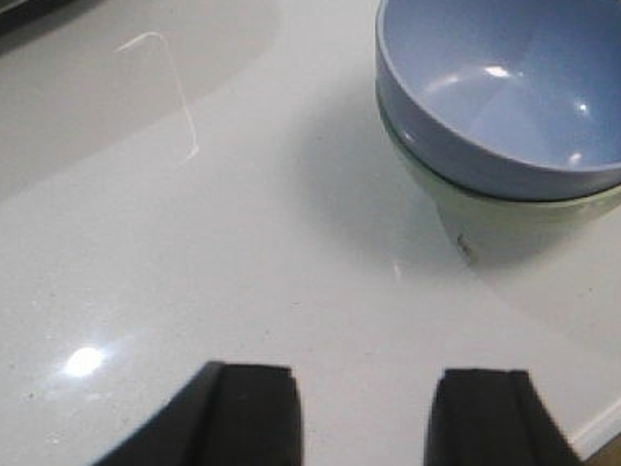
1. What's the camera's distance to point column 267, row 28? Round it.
46cm
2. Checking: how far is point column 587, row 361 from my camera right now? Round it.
33cm
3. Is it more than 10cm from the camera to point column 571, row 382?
yep
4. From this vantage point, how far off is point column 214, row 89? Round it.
44cm
